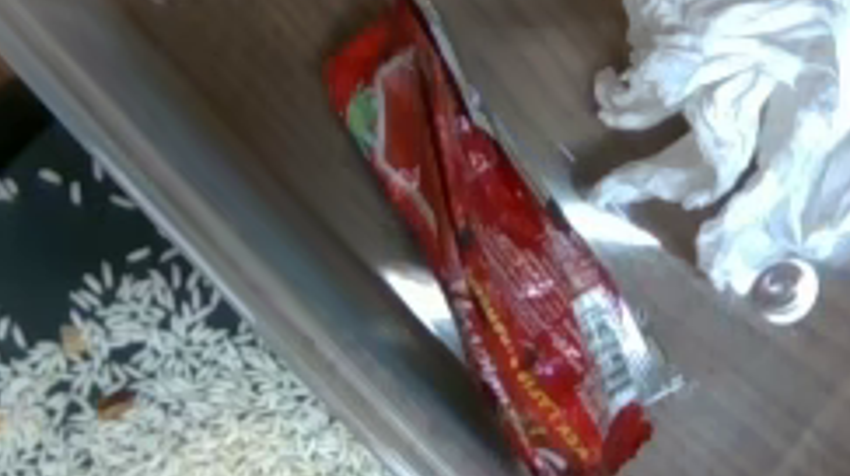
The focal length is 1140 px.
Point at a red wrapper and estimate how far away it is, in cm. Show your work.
Pixel: (561, 358)
Endpoints: (366, 28), (622, 466)
Apparent size = √((622 − 366)² + (466 − 28)²) = 507 px
Real size ≈ 13.2 cm
Depth = focal length × real size / apparent size = 1140 × 13.2 / 507 = 29.7 cm
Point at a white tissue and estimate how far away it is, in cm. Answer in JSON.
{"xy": [834, 68], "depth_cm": 24.6}
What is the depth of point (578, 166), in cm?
30.7
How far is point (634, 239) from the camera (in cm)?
31.0
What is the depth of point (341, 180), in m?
0.304
